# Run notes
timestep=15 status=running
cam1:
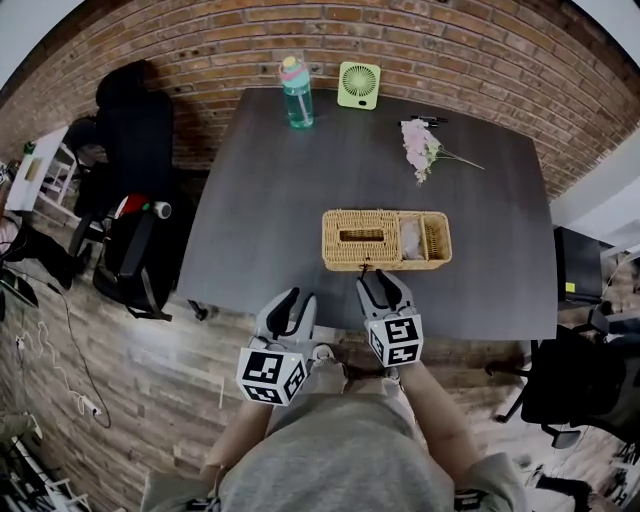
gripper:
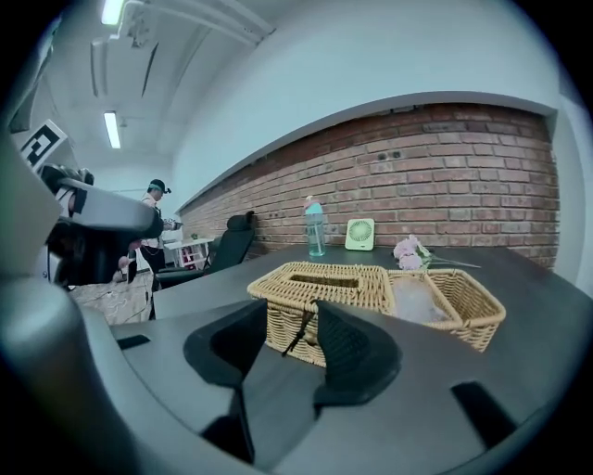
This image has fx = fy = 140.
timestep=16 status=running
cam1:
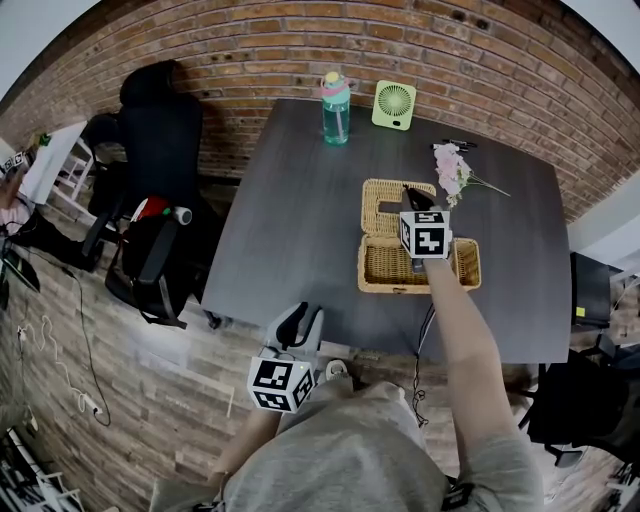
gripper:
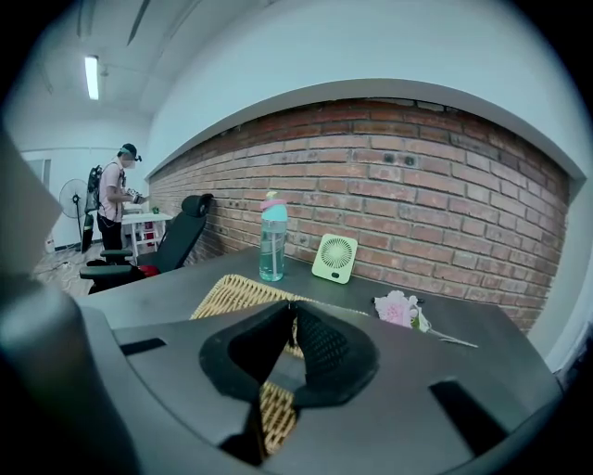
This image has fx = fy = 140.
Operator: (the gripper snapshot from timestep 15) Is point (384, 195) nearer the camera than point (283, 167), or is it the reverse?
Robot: point (384, 195)
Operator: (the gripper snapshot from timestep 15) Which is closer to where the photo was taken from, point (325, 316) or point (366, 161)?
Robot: point (325, 316)
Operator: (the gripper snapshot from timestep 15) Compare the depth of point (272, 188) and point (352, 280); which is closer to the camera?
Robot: point (352, 280)
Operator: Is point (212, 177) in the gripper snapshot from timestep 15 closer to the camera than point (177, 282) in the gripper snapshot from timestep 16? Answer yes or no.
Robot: no
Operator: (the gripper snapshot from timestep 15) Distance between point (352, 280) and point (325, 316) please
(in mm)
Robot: 112 mm
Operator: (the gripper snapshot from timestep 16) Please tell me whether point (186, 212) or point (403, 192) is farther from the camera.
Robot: point (186, 212)
